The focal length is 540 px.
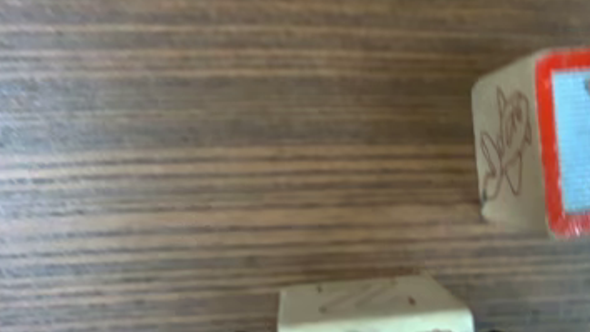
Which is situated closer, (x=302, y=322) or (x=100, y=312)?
(x=302, y=322)

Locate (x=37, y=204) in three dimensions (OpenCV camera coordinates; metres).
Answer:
(-0.050, 0.008, 0.115)

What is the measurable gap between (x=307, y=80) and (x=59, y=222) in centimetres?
5.7

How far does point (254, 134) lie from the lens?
0.114 metres

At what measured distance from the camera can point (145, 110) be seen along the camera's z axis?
115 mm

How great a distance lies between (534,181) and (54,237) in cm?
9.2

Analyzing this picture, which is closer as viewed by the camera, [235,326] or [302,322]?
[302,322]

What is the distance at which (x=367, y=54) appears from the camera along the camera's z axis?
114 mm

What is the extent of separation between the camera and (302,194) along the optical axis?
114 millimetres

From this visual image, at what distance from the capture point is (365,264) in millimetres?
114

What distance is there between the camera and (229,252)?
11.4 centimetres

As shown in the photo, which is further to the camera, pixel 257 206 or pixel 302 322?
pixel 257 206

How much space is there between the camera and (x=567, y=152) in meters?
0.081

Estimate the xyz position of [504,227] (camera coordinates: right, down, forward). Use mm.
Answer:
(46, 14, 113)

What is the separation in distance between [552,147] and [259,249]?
0.201 ft

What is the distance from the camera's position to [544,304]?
113 millimetres

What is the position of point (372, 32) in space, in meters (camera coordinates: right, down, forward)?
(0.017, -0.028, 0.114)

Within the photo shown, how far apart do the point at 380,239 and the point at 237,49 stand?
1.95 inches

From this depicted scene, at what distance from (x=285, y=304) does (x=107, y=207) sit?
0.043 m

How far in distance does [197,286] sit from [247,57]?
48 millimetres

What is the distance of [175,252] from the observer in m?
0.114
